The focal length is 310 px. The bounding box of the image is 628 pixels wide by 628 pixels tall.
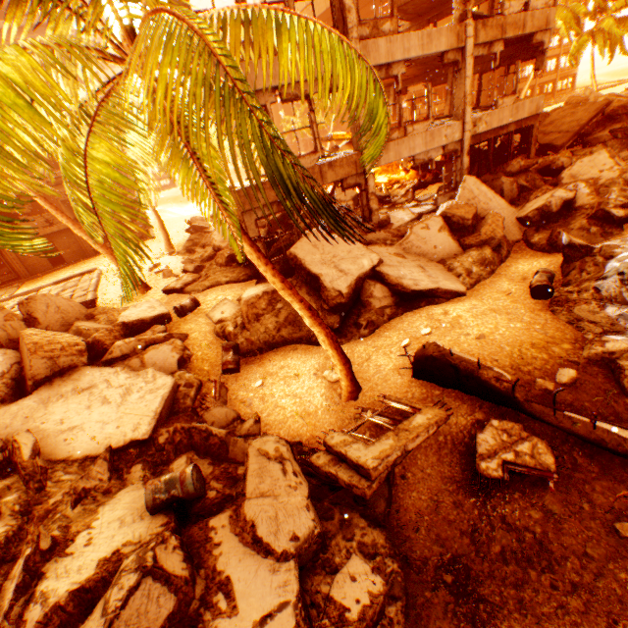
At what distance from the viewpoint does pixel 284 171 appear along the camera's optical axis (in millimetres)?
2590

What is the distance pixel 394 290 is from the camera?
30.3 ft

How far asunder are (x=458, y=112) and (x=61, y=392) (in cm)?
1659

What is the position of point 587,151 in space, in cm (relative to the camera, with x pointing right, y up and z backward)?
(1281, 761, -1472)

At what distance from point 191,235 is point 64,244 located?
50.4 feet

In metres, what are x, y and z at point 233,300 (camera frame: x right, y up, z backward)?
(-3.24, 0.53, -12.55)

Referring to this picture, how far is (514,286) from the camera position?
938 cm

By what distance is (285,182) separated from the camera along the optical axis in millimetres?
2627

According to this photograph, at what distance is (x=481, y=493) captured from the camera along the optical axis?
16.9ft

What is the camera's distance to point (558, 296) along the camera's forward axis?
815 cm

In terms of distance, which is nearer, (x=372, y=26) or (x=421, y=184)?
(x=372, y=26)

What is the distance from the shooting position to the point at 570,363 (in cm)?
669

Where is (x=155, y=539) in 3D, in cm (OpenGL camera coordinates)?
(-220, -313, -436)

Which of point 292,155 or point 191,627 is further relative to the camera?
point 191,627

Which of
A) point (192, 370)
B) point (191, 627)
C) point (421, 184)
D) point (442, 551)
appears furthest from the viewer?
point (421, 184)

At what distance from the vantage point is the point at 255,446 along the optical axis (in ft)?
17.6

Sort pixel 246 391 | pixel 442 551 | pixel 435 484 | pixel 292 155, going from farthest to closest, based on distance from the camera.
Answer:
1. pixel 246 391
2. pixel 435 484
3. pixel 442 551
4. pixel 292 155

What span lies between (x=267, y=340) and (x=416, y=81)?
20213 millimetres

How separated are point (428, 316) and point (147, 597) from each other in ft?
25.7

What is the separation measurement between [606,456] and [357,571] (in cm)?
439

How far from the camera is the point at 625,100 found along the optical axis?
52.7 ft

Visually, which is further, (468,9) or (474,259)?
(468,9)

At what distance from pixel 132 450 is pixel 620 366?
10224 mm
